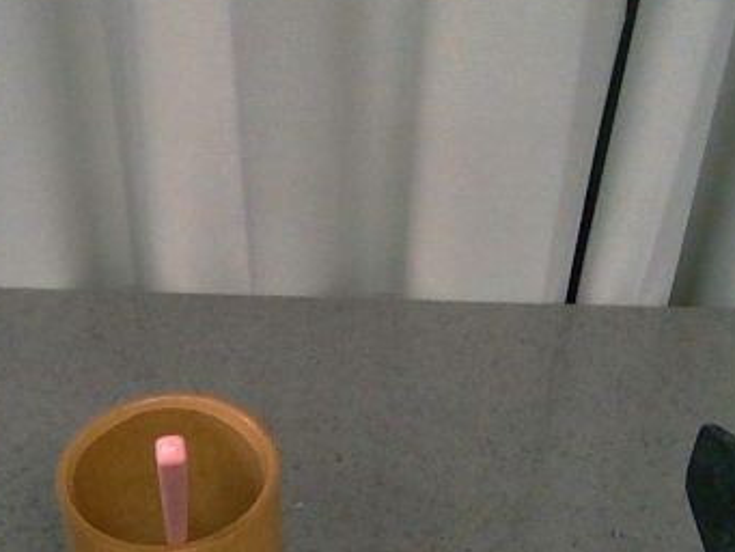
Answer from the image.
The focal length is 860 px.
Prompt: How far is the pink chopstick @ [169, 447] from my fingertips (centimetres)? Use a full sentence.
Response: The Euclidean distance from the gripper fingertips to the pink chopstick @ [169, 447] is 10.8 centimetres.

